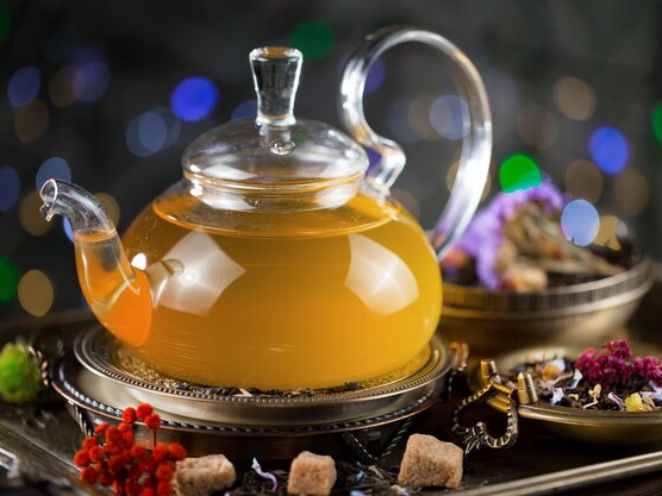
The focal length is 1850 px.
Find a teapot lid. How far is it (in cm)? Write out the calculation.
Location: (275, 139)
Opposite edges: (185, 151), (351, 139)
Span in pixels = sqrt((351 - 185)**2 + (151 - 139)**2) = 166 px
Physical span ~ 7.0 cm
Depth = focal length * physical span / span in pixels = 1850 * 7.0 / 166 = 78.0 cm
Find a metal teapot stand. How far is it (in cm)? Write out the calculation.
Location: (247, 410)
Opposite edges: (54, 385), (443, 396)
Span in pixels = sqrt((443 - 54)**2 + (396 - 385)**2) = 389 px
Physical span ~ 15.7 cm
Depth = focal length * physical span / span in pixels = 1850 * 15.7 / 389 = 74.7 cm
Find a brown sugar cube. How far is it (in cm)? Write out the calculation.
Location: (431, 463)
Opposite edges: (401, 460), (462, 465)
Span in pixels = sqrt((462 - 401)**2 + (465 - 460)**2) = 61 px
Physical span ~ 2.4 cm
Depth = focal length * physical span / span in pixels = 1850 * 2.4 / 61 = 72.8 cm
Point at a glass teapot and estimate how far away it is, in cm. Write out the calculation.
Location: (280, 243)
Opposite edges: (98, 318), (487, 154)
Span in pixels = sqrt((487 - 98)**2 + (318 - 154)**2) = 422 px
Physical span ~ 17.3 cm
Depth = focal length * physical span / span in pixels = 1850 * 17.3 / 422 = 75.8 cm
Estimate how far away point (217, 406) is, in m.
0.735
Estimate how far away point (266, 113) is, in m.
0.780
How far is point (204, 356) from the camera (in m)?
0.750
